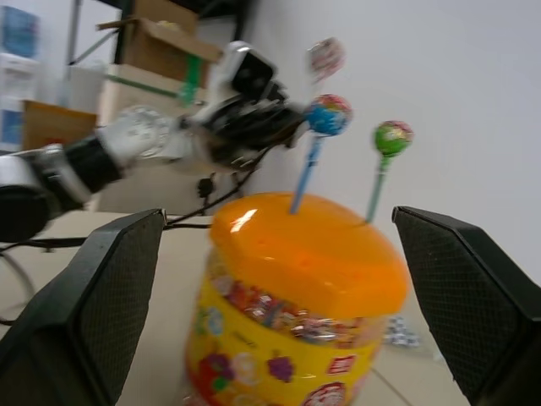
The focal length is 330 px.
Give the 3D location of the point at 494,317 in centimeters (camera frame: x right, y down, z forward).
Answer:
(4.2, 2.1, 6.1)

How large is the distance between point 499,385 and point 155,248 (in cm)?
8.4

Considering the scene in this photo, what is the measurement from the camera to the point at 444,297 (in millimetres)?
76

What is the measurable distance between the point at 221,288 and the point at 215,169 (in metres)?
0.143

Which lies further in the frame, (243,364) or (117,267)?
(243,364)

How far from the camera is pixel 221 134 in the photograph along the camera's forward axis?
0.995 ft

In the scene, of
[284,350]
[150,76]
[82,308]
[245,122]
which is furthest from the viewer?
[150,76]

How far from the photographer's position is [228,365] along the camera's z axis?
0.231 meters

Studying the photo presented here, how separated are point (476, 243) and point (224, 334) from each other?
0.198 meters

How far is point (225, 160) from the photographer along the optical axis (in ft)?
1.059

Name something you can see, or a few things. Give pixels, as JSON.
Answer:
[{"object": "white wall", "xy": [473, 68]}]

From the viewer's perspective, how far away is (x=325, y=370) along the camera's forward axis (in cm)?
20.3

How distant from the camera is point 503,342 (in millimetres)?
59

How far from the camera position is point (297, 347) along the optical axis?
0.657 feet

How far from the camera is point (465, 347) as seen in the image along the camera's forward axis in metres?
0.068

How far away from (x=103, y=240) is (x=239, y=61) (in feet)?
0.852

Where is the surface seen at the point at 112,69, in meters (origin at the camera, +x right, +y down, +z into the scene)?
(-0.439, -0.380, 0.946)

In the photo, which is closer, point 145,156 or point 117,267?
point 117,267
